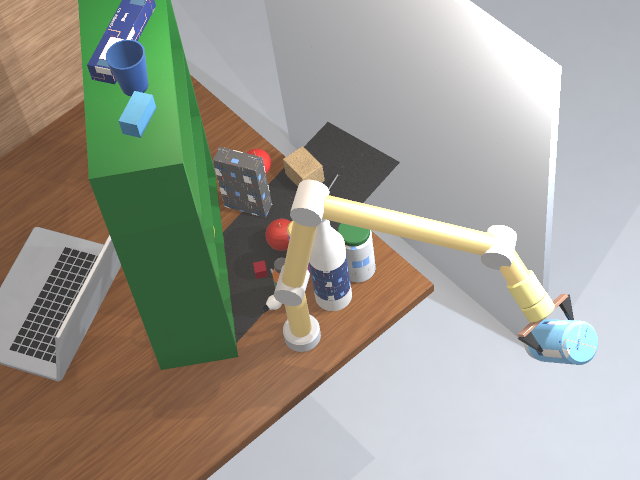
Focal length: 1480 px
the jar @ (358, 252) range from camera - 2.9 meters
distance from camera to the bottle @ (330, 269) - 2.9 meters
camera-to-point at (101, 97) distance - 2.5 meters
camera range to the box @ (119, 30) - 2.6 meters
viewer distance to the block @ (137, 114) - 2.5 meters
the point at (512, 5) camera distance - 4.3 meters
